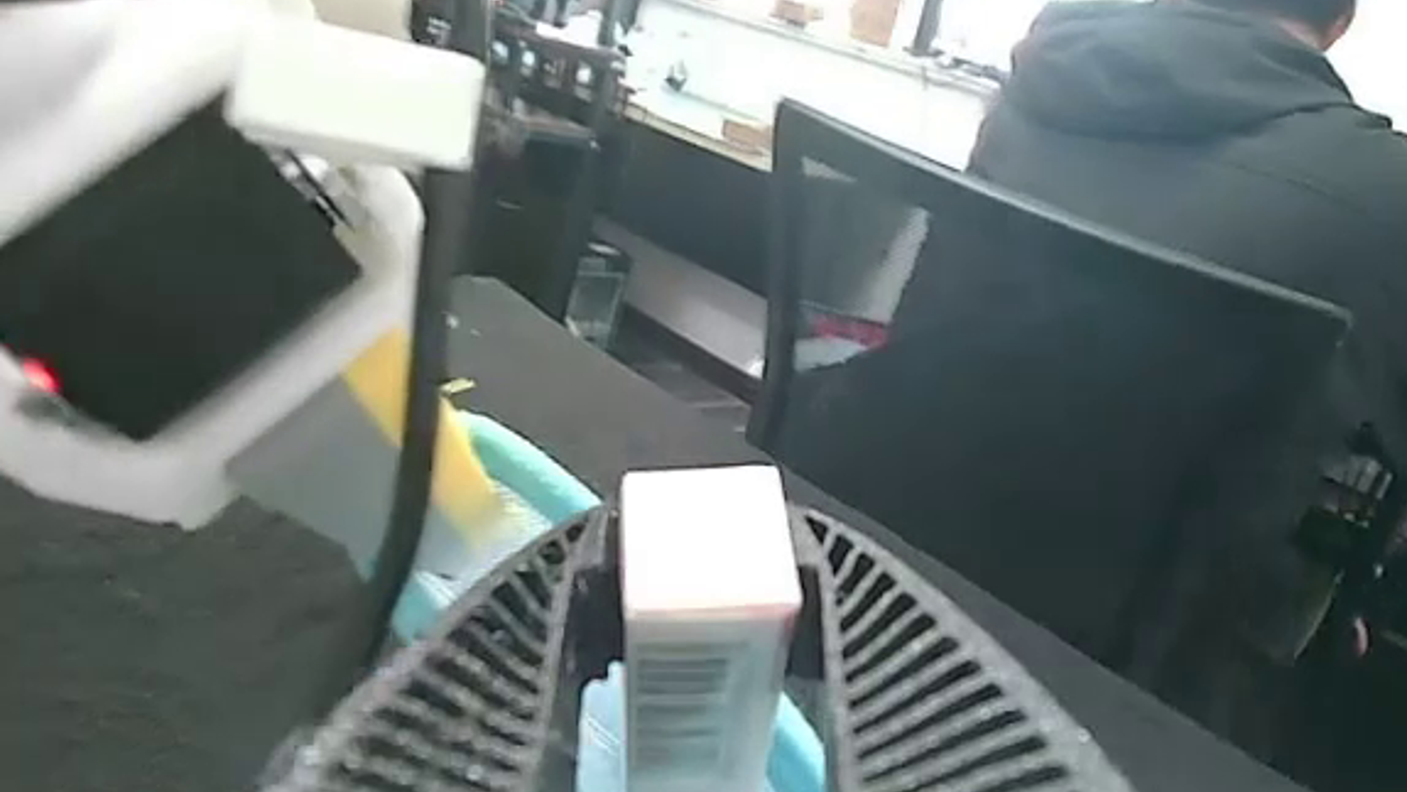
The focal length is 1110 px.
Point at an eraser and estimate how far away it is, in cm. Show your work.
Location: (707, 660)
Edge pixels: (623, 662), (784, 659)
Span in the image = √((784 - 623)² + (662 - 659)²) = 161 px
Actual span ≈ 1.7 cm
Distance from the camera = focal length · actual span / span in the image = 1110 · 1.7 / 161 = 11.7 cm
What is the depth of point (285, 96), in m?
0.10
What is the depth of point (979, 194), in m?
0.68
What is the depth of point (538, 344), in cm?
64.4
